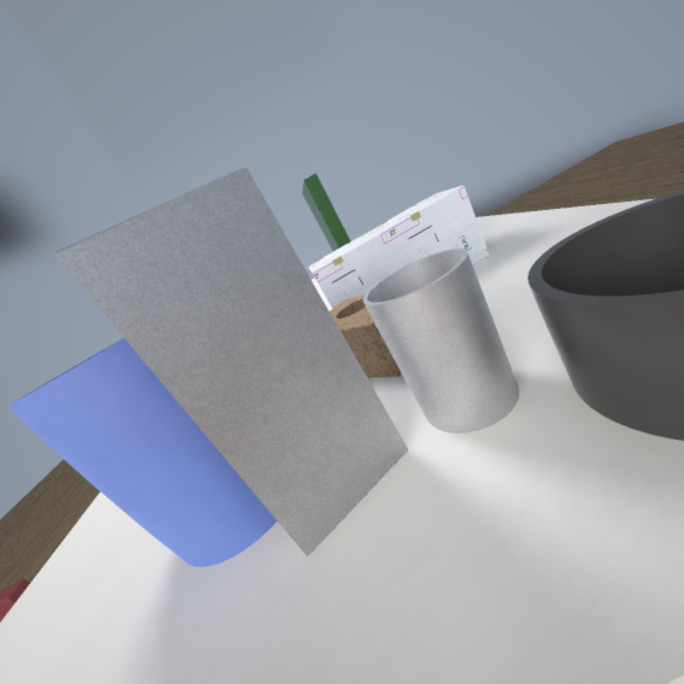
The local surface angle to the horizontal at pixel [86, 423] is 89°.
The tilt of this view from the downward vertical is 71°.
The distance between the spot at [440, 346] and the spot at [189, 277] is 4 inches.
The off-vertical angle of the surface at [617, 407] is 5°.
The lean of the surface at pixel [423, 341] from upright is 0°.
